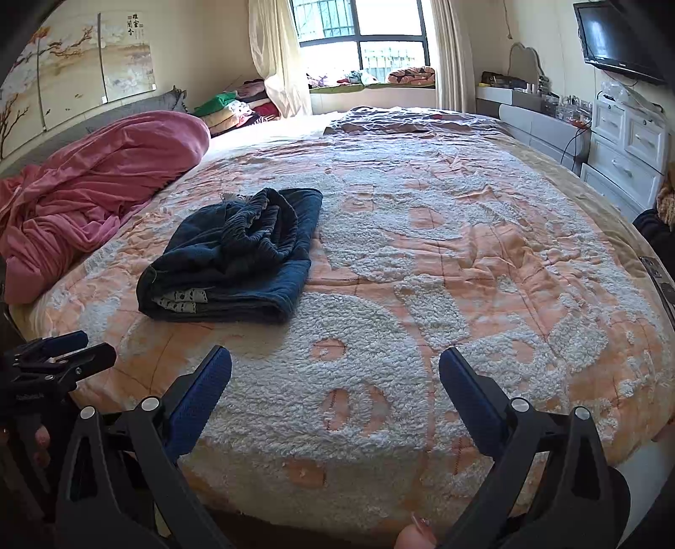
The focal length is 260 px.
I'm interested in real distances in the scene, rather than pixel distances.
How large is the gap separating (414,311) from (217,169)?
796 mm

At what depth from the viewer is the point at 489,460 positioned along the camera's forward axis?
0.336 ft

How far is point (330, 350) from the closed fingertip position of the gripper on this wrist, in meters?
0.054

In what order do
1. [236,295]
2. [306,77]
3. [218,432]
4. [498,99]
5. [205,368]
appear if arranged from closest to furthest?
[205,368] < [218,432] < [236,295] < [498,99] < [306,77]

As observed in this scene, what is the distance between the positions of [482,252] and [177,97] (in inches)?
100.42

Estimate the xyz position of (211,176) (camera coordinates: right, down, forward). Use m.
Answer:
(-0.370, -0.304, 0.674)

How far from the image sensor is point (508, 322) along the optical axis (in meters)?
0.172

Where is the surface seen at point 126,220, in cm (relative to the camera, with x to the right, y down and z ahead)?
(-65.0, -17.9, 59.9)

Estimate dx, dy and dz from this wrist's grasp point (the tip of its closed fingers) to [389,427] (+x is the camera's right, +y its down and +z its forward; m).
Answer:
(0.031, 0.050, 0.001)

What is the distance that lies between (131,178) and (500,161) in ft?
3.479

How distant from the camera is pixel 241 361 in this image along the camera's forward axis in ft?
0.591

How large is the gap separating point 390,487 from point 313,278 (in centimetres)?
18.8

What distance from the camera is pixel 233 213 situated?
10.90 inches

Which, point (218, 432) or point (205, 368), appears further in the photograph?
point (218, 432)

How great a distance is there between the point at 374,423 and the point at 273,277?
0.511 ft

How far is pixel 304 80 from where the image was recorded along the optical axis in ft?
6.842

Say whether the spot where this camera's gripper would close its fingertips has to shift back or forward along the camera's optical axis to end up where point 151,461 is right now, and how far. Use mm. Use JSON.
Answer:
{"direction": "back", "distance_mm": 90}

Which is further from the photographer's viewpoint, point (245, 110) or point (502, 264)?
point (245, 110)

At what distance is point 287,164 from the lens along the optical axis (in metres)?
0.609

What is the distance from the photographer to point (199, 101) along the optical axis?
6.091ft

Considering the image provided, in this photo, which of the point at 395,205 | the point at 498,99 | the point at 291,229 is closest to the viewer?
the point at 291,229

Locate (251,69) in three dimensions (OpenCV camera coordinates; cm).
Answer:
(-91.3, -228.0, 204.3)

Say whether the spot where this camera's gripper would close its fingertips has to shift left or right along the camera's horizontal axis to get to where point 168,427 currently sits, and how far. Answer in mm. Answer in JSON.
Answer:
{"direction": "left", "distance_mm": 52}

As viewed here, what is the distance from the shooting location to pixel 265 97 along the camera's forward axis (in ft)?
6.893

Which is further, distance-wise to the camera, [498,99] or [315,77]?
[315,77]

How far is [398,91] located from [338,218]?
2750 millimetres

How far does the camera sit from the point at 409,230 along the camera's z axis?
29.6cm
